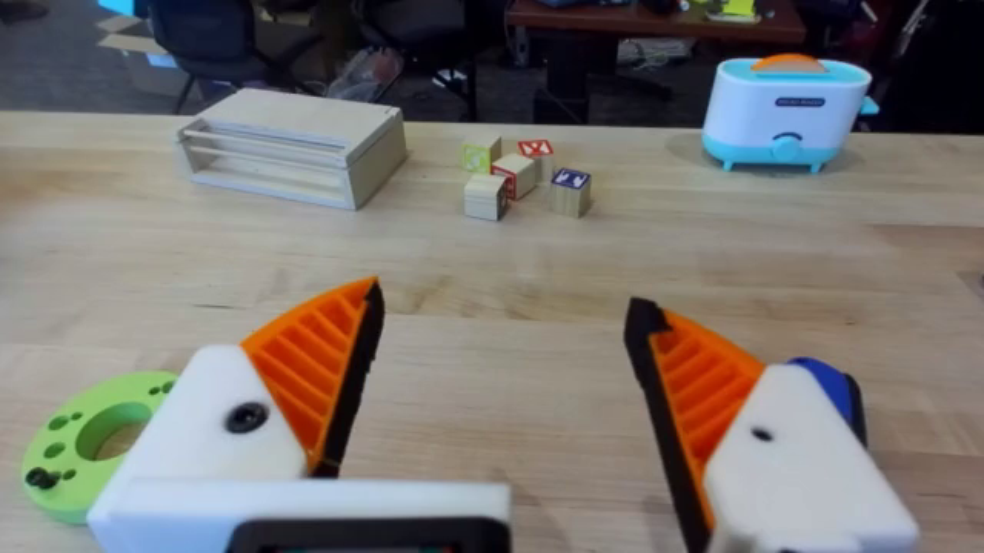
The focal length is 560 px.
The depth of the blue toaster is 51.1 cm.
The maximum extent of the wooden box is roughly 20.7 cm.
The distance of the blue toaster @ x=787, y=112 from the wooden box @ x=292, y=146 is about 45.6 cm.
